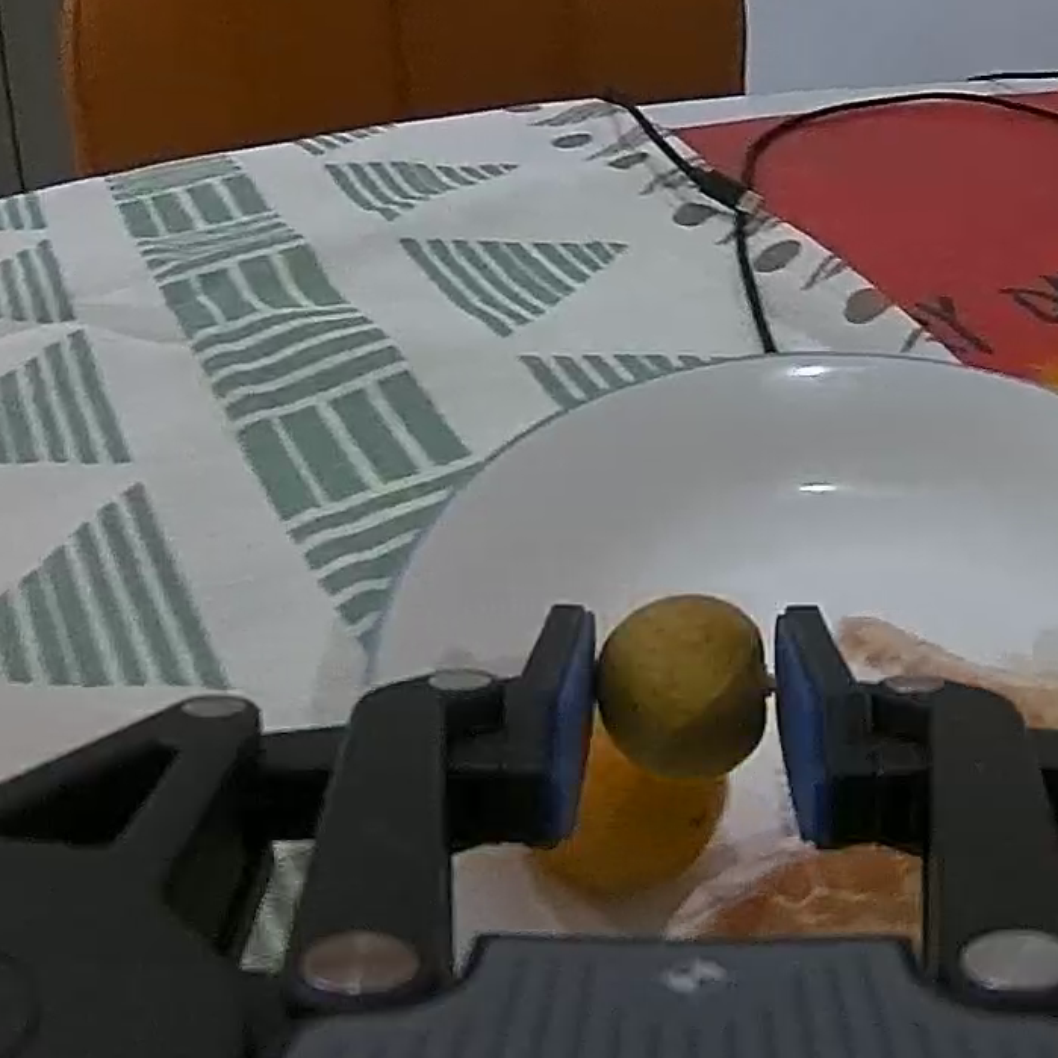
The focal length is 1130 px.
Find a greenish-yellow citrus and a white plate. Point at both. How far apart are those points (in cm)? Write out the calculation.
Greenish-yellow citrus: pixel (684, 684), depth ≈ 13.0 cm
White plate: pixel (553, 477), depth ≈ 24.0 cm
Offset across the image ≈ 3.2 cm
Depth offset = 24.0 - 13.0 = 11.0 cm
Total distance = √(offset across the image² + depth offset²) = √(3.2² + 11.0²) = 11.5 cm
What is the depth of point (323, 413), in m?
0.303
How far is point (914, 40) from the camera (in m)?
1.047
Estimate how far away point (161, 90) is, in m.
0.568
